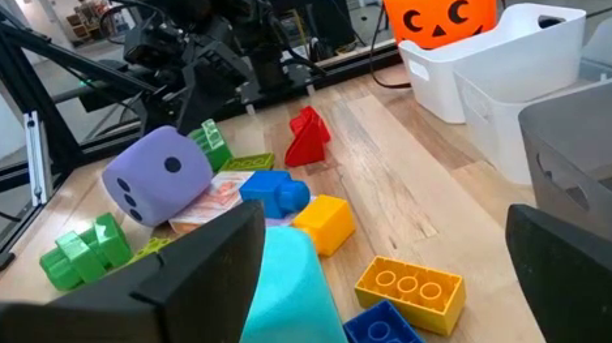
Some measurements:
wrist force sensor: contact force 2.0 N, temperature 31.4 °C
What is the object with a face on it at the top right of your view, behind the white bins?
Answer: It is a jack-o'-lantern style pumpkin bucket.
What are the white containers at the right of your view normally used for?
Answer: Storing and organising items
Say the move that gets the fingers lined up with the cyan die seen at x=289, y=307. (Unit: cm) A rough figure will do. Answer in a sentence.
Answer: Jog 4 cm left and 9 cm down.
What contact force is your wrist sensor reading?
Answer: 2.0 N
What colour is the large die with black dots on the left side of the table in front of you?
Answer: Light purple
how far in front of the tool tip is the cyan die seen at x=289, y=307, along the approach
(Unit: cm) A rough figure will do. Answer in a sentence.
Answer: It's 7 cm.
